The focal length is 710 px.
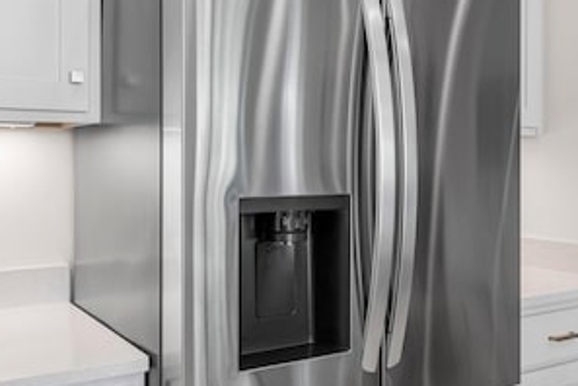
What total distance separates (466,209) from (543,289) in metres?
0.61

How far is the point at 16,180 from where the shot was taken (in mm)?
1884

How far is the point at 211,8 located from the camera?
4.25 feet

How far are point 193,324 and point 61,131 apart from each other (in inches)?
34.5

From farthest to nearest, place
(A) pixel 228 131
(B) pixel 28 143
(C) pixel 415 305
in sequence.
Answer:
(B) pixel 28 143
(C) pixel 415 305
(A) pixel 228 131

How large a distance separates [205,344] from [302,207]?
326mm

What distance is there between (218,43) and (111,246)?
1.86ft

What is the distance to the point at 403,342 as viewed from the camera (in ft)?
5.02

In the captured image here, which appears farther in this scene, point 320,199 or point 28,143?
point 28,143

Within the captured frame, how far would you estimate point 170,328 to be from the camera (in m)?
1.33

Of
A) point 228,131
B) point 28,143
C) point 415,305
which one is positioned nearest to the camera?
point 228,131

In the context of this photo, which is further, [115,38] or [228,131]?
[115,38]

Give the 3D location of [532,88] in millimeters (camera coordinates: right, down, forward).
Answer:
(840, -359, 2417)

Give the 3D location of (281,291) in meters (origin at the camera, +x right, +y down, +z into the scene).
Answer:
(-0.02, 0.21, 1.49)

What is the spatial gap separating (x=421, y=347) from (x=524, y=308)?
538mm

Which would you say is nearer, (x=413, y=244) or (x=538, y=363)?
(x=413, y=244)

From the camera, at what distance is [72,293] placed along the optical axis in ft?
6.27

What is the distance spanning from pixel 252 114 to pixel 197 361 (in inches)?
18.2

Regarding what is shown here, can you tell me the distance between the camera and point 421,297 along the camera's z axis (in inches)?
61.5

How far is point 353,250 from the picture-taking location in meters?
1.46

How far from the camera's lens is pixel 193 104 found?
4.19 feet

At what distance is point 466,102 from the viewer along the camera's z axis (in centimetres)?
163

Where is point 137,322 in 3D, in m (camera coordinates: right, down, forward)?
(-0.31, 0.26, 1.47)
